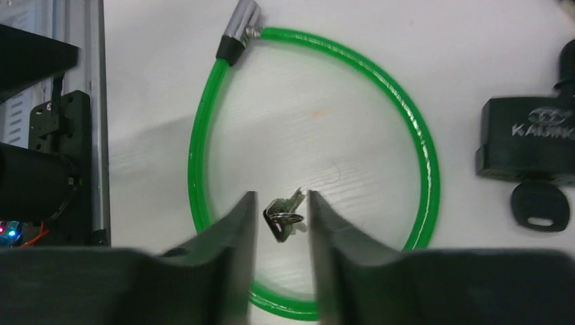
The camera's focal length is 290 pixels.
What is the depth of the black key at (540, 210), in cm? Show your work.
Real size: about 2.7 cm
Endpoints: (540, 182), (540, 231)
Size in the image = 231 - 182 = 49 px
Distance from the camera = focal length * real size / size in the image = 290 * 2.7 / 49 = 16.0 cm
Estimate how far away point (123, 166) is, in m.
0.270
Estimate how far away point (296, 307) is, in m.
0.196
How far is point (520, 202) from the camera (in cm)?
16.6
